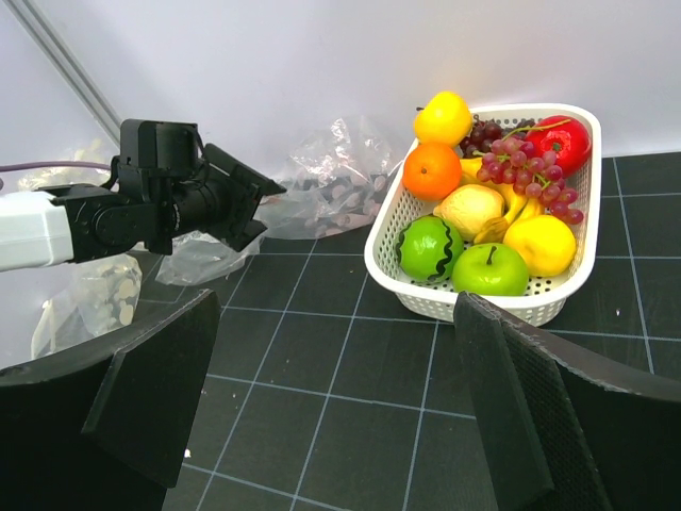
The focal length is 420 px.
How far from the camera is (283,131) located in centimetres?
75.5

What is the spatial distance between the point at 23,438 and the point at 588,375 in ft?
0.309

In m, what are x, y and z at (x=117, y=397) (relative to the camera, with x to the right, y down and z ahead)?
(-0.046, 0.029, 0.085)

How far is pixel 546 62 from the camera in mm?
550

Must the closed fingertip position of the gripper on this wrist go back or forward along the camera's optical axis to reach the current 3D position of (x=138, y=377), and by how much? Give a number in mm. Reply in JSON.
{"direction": "back", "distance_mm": 56}

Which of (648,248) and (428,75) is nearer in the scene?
(648,248)

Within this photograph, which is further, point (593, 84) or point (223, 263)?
point (223, 263)

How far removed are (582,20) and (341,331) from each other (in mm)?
485

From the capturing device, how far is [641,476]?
0.062 m

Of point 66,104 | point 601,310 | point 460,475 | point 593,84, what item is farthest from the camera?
point 66,104

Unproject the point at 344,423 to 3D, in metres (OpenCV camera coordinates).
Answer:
(0.002, 0.181, 0.447)

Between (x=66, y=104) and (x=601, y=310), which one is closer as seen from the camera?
(x=601, y=310)

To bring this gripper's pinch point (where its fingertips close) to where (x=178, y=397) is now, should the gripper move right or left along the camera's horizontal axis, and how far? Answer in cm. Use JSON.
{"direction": "left", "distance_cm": 4.3}

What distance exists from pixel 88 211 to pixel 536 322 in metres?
0.437

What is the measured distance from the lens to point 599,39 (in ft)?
1.685

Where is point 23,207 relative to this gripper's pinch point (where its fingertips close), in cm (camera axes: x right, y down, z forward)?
(-24.5, -5.5, 17.2)

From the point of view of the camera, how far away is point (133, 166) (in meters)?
0.392

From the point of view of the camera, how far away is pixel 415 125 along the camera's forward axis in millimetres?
589

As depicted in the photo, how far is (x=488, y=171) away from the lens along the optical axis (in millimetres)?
508

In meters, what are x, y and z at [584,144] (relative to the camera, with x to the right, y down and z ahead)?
(0.284, -0.130, 0.484)

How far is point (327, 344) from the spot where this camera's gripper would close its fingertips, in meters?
0.387

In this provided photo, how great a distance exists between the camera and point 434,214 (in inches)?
22.05

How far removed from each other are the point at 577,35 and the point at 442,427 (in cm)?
49.9

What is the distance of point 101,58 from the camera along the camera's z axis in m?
0.750

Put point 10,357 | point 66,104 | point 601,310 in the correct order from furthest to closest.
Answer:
point 66,104, point 10,357, point 601,310

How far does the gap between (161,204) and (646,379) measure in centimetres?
40.9
